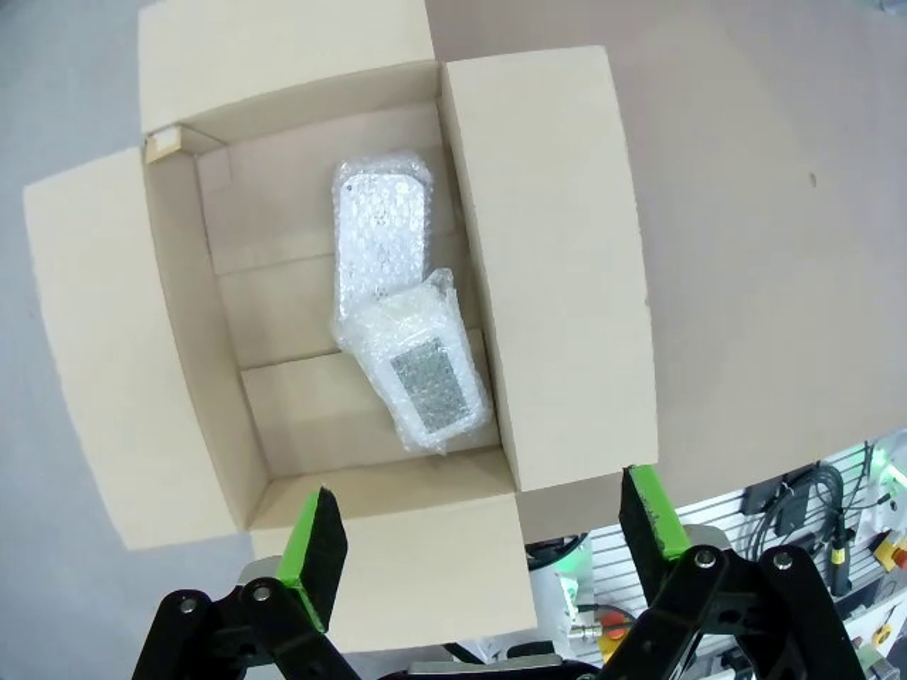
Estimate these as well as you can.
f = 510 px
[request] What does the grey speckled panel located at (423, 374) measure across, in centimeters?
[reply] About 4.0 centimeters across.
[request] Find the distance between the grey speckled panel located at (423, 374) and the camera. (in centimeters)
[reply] The grey speckled panel located at (423, 374) sits about 40.1 centimeters away.
